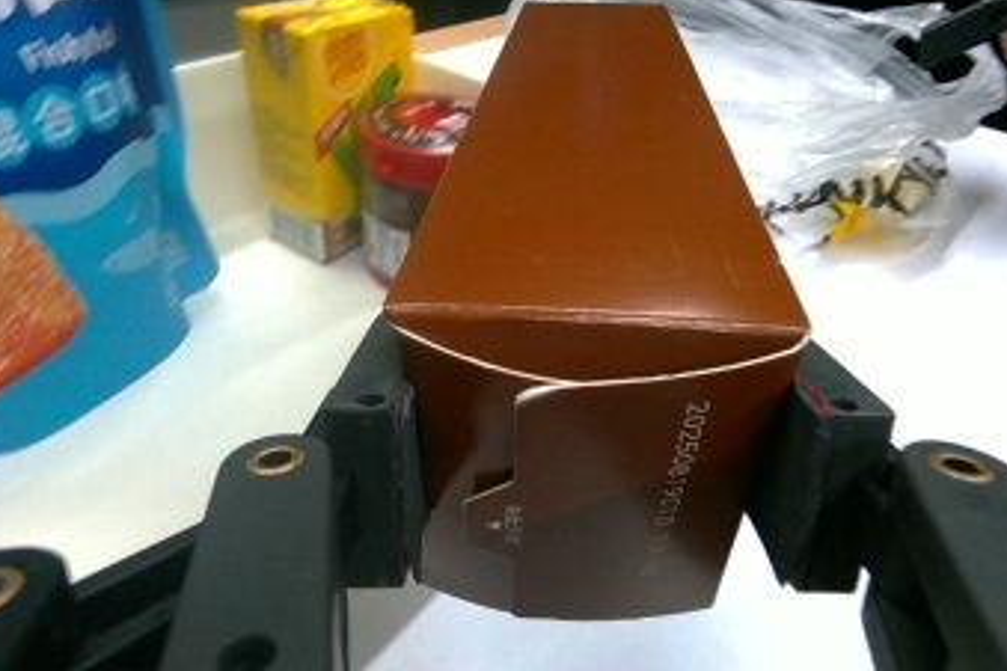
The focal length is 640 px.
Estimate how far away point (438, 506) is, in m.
0.089
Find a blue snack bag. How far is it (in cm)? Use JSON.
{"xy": [4, 227], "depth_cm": 17.9}
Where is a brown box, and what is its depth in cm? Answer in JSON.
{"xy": [598, 227], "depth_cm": 9.2}
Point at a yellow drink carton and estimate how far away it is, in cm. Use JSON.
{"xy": [322, 105], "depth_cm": 26.5}
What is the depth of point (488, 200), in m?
0.098
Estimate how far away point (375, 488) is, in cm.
7.5
